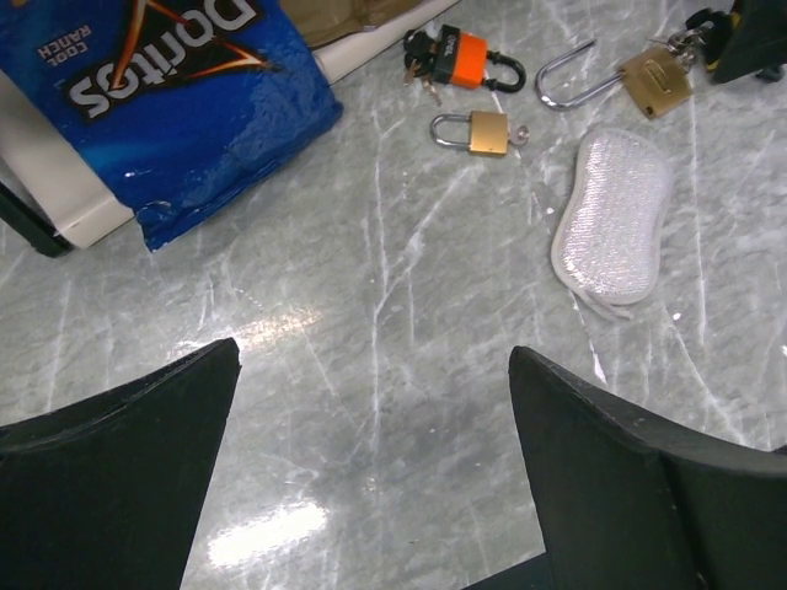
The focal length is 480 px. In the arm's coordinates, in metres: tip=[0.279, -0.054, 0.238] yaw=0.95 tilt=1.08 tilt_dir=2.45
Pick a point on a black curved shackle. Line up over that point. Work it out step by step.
Black curved shackle: pixel (493, 55)
Going straight down, the gripper lands at: (348, 376)
Error right in the image ≈ 0.118 m
Error up in the image ≈ 0.276 m
Image right, in the arm's axes = (cos(yaw), sin(yaw)) = (cos(0.95), sin(0.95)) = (0.582, 0.813)
Image up, in the arm's axes = (-sin(yaw), cos(yaw)) = (-0.813, 0.582)
Move = error right × image right + error up × image up = 0.118 × (0.582, 0.813) + 0.276 × (-0.813, 0.582) = (-0.156, 0.257) m
Goal = tip + move = (0.279, -0.054) + (-0.156, 0.257) = (0.123, 0.203) m
Distance to move = √((-0.156)² + 0.257²) = 0.301 m
Lined up already (within 0.02 m)? 0.301 ≥ 0.02, so no
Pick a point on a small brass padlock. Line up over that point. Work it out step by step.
Small brass padlock: pixel (490, 138)
Going straight down, the gripper lands at: (348, 376)
Error right in the image ≈ 0.111 m
Error up in the image ≈ 0.197 m
Image right, in the arm's axes = (cos(yaw), sin(yaw)) = (cos(0.95), sin(0.95)) = (0.582, 0.813)
Image up, in the arm's axes = (-sin(yaw), cos(yaw)) = (-0.813, 0.582)
Move = error right × image right + error up × image up = 0.111 × (0.582, 0.813) + 0.197 × (-0.813, 0.582) = (-0.096, 0.205) m
Goal = tip + move = (0.279, -0.054) + (-0.096, 0.205) = (0.183, 0.151) m
Distance to move = √((-0.096)² + 0.205²) = 0.226 m
Lined up already (within 0.02 m)? 0.226 ≥ 0.02, so no
